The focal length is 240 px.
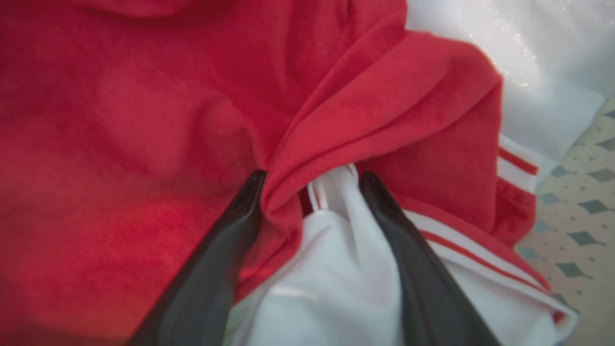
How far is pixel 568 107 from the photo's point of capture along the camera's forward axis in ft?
0.328

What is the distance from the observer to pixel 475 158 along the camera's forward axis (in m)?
0.093

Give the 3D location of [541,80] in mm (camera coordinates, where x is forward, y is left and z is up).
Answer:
(102, -105, 39)

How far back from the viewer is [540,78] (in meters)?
0.102

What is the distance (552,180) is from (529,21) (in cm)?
7.4

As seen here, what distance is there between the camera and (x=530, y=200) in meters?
0.105

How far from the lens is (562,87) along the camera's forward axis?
0.100 metres

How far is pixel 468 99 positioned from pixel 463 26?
0.153 ft

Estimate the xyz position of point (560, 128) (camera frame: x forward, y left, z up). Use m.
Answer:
(0.102, -0.114, 0.017)

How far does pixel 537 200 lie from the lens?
0.109 metres

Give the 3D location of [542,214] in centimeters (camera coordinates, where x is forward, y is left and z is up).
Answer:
(10.6, -10.8, -2.3)

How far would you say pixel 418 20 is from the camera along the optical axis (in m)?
0.107

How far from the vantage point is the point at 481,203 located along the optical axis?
9.4 cm

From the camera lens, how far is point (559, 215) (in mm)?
100
